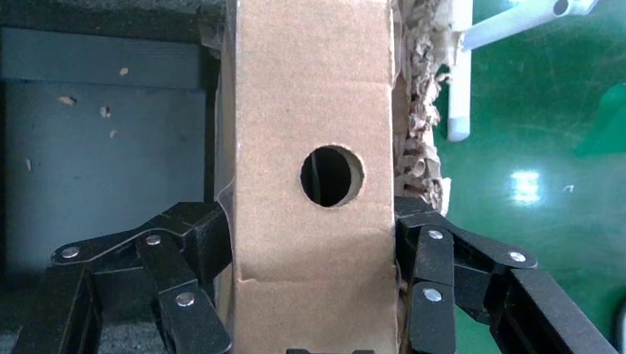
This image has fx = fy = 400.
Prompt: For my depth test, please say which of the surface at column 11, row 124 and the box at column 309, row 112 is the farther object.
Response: surface at column 11, row 124

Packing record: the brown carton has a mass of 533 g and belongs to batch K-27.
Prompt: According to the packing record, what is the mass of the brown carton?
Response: 533 g

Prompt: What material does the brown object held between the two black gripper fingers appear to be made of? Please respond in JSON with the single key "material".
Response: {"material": "cardboard"}

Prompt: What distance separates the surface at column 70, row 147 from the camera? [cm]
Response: 32.8

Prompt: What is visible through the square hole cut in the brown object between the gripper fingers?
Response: The hole is round rather than square, and only a dark interior is visible through it.

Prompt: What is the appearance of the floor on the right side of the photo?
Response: Glossy and green

